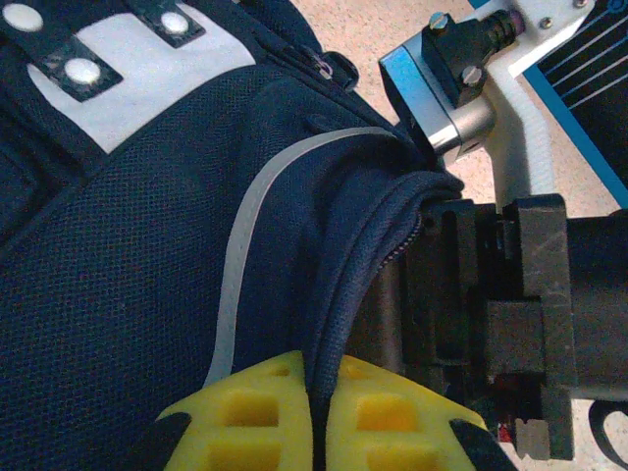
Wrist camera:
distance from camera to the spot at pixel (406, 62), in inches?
approx. 5.0 inches
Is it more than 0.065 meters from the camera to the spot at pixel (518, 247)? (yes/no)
yes
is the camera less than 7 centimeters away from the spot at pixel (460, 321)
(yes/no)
no
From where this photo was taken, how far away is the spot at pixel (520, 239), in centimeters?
approx. 8.7 centimeters
